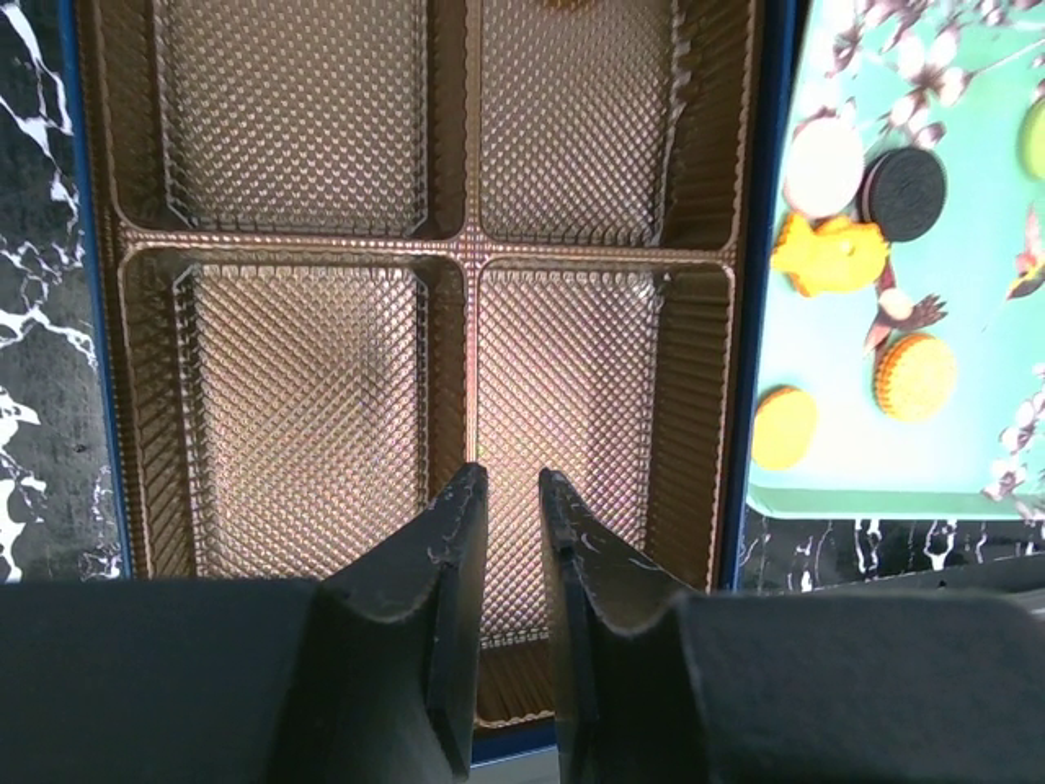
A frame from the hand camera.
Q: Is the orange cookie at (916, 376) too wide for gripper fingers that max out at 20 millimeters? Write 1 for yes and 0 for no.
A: 1
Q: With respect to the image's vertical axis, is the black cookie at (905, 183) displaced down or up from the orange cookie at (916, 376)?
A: up
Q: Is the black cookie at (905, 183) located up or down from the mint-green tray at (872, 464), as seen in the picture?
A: up
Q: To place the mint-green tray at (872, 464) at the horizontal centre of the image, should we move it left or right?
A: left
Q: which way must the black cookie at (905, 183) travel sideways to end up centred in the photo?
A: left
